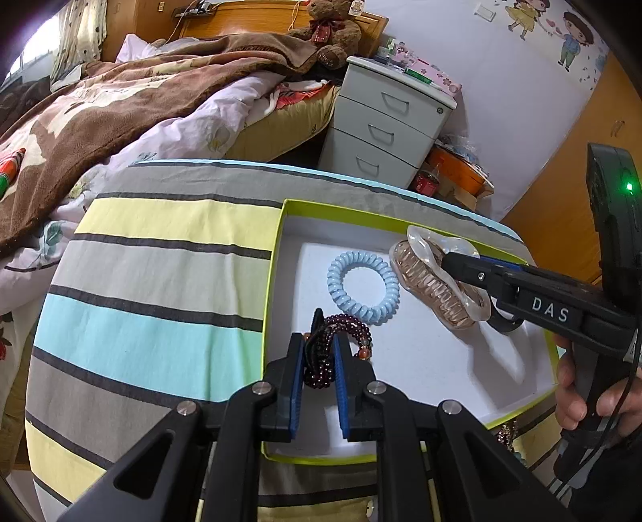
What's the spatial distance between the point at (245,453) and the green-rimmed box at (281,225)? 12.7 cm
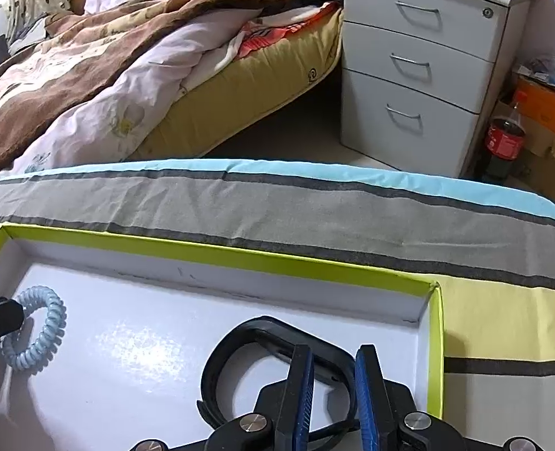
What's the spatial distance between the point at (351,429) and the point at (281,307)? 6.4 cm
